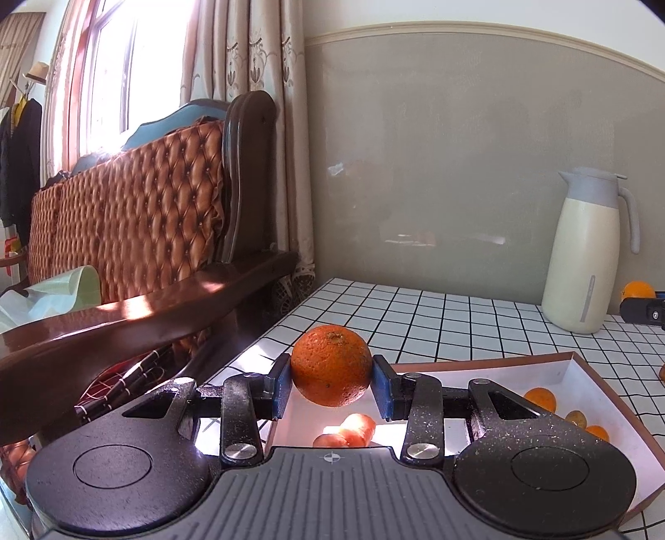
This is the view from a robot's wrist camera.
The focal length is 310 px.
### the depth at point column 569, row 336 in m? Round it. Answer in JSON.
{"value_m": 0.39}

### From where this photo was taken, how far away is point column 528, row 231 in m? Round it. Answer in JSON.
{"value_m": 0.50}

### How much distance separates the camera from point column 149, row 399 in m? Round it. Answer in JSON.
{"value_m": 0.08}

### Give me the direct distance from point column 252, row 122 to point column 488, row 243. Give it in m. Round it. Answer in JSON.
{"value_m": 0.50}

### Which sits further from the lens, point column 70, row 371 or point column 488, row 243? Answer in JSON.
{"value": "point column 488, row 243"}

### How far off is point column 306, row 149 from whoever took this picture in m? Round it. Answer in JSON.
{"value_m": 0.60}

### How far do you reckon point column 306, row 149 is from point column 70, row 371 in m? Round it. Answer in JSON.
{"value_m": 0.56}

